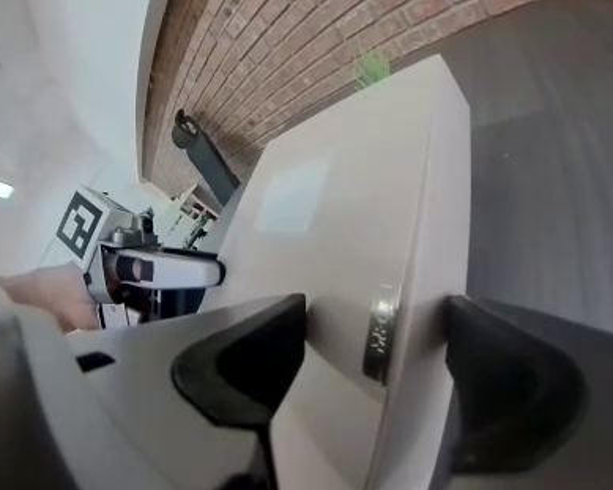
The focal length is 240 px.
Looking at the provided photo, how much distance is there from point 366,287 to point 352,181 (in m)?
0.053

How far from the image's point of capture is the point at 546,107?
0.127 meters

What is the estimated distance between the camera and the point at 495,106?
17.8 centimetres

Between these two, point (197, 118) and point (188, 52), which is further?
point (197, 118)

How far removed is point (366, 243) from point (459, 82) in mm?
333

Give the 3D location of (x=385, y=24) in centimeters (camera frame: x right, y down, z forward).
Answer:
(16.2, -52.9, 38.9)

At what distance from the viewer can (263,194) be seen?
183mm

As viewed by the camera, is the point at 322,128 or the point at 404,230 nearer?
the point at 404,230

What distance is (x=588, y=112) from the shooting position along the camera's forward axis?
0.089 metres

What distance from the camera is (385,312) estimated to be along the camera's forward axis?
0.290 ft

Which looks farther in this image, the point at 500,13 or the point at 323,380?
the point at 500,13

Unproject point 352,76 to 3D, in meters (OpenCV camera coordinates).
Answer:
(0.115, -0.501, 0.582)

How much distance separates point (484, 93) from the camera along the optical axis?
0.648ft

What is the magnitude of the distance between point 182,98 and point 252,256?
4.770 feet

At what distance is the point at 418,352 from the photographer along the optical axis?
8.3cm

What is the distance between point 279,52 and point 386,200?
803mm

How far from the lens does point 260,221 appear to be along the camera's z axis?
172 millimetres

